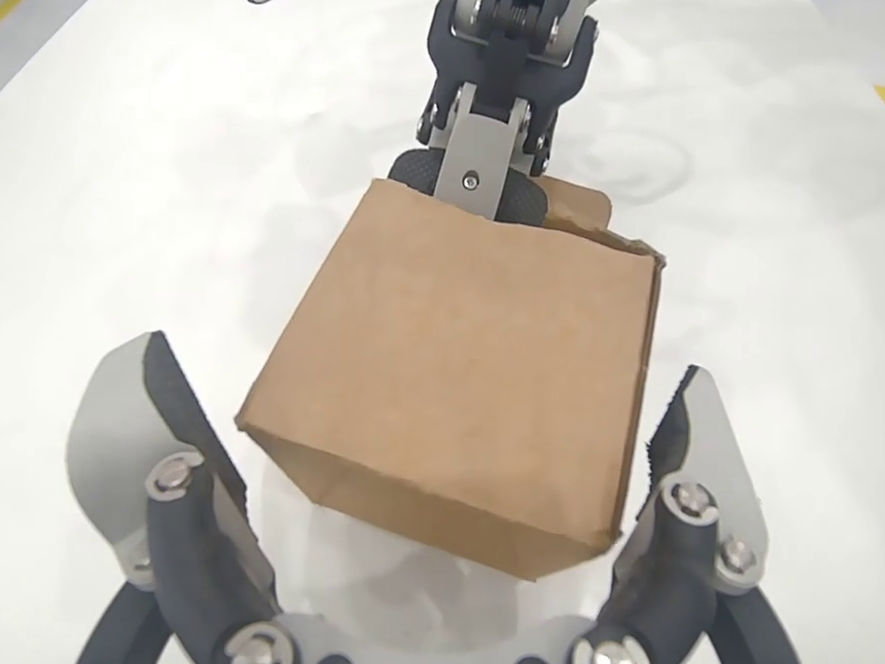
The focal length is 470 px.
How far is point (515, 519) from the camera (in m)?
0.095
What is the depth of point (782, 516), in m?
0.168
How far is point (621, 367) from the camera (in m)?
0.112
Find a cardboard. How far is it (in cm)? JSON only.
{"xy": [450, 388], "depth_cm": 10.8}
